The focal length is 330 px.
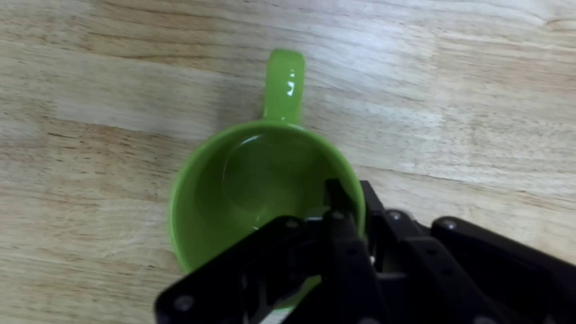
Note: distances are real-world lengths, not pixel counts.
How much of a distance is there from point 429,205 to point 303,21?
161 millimetres

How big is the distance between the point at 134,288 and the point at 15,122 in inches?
6.04

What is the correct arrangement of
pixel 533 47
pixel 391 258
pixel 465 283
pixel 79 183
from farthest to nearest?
pixel 79 183 → pixel 533 47 → pixel 391 258 → pixel 465 283

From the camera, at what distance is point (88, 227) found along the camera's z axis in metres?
0.253

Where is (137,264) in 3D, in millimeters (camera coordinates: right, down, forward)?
(-117, 78, 255)

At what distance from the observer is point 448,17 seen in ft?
0.748

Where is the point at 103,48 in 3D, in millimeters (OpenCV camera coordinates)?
(-135, -83, 239)

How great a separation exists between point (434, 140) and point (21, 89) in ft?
0.999

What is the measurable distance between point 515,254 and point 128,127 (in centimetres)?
24.3

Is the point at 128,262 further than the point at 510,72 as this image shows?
Yes

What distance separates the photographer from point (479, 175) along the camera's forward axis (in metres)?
0.238

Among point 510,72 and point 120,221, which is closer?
point 510,72

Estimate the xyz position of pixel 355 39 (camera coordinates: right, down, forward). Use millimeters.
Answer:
(46, -87, 232)

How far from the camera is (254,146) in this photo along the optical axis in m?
0.218

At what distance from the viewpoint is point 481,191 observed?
0.239m

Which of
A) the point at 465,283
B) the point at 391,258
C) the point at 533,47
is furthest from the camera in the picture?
the point at 533,47

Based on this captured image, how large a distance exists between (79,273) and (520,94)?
353 mm

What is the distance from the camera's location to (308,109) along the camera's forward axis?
9.35 inches

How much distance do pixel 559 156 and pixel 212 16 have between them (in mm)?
266

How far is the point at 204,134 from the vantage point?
0.243 meters

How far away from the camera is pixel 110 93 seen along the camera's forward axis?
0.795 ft

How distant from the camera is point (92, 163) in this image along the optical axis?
248 mm

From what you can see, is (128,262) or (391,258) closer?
(391,258)
